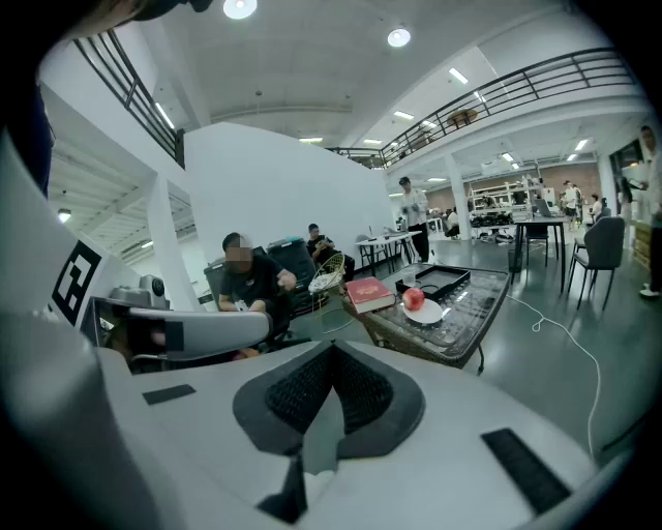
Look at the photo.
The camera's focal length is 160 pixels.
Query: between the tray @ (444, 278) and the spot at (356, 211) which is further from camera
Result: spot at (356, 211)
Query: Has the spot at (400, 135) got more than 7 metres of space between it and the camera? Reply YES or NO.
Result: NO
